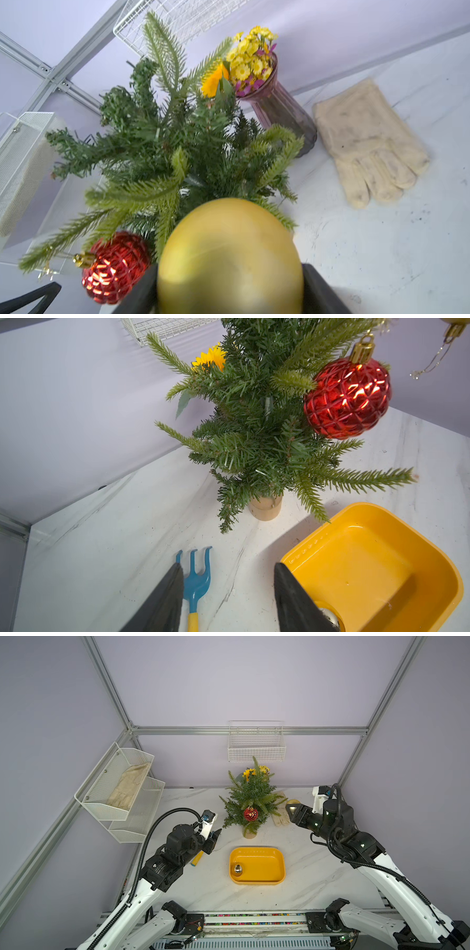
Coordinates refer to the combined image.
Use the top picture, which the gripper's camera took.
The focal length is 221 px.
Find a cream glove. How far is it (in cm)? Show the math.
Location: (366, 143)
Endpoints: (345, 90), (399, 198)
Apparent size = sqrt((399 - 345)**2 + (198 - 90)**2) = 121 px
Real size ~ 24.4 cm
Depth = focal length * real size / apparent size = 221 * 24.4 / 121 = 44.6 cm
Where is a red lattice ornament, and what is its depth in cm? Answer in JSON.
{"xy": [116, 268], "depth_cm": 17.4}
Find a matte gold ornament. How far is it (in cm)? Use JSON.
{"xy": [230, 275], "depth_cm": 7.4}
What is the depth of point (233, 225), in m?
0.081
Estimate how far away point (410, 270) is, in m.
0.310
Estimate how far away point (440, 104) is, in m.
0.385
